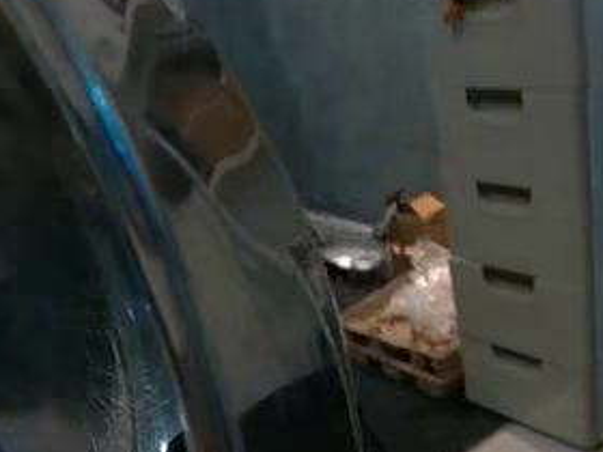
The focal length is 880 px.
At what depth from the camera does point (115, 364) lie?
11.4 cm

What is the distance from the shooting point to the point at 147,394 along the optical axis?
0.11 metres

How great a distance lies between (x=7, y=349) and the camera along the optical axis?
12.8 centimetres

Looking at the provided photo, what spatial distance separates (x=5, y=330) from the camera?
127 mm

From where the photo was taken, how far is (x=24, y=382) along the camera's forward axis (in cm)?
12.8

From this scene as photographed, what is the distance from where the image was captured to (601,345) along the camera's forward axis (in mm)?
1277

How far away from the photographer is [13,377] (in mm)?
129

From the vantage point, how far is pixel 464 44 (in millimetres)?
1247

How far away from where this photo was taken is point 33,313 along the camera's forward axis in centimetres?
12.1
